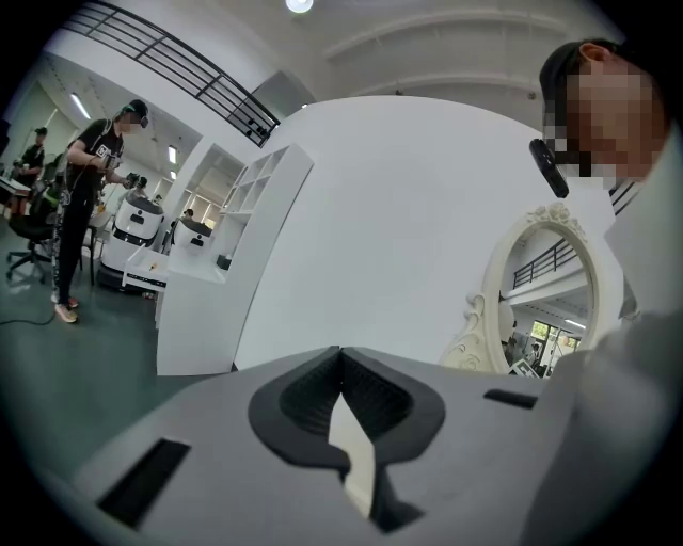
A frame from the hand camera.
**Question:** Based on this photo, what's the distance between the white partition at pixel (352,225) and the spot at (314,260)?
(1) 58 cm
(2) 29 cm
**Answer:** (2) 29 cm

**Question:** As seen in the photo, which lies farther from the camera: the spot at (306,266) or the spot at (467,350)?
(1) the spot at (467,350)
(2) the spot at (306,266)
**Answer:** (2) the spot at (306,266)

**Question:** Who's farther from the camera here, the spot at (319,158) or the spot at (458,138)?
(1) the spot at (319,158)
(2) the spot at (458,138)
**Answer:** (1) the spot at (319,158)

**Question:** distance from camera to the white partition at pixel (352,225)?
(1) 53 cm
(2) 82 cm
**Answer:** (2) 82 cm

